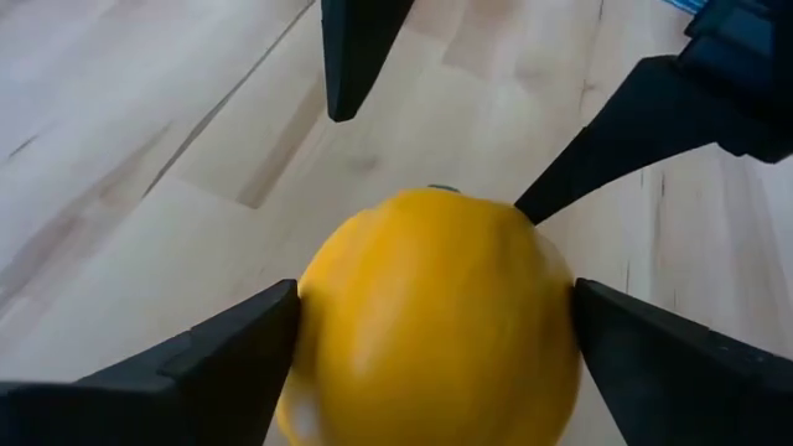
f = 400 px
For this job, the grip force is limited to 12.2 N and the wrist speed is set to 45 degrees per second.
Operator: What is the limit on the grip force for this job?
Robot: The grip force is limited to 12.2 N.
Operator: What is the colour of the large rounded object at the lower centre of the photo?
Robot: Yellow-orange
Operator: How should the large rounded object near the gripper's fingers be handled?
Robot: It should be held with gentle, even pressure from its sides so that it is neither crushed nor dropped.
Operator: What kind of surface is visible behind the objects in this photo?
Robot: The background is a light-coloured wooden surface with visible grain and seams.
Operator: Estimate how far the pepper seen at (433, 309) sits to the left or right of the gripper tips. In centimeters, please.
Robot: 0.3 cm left.
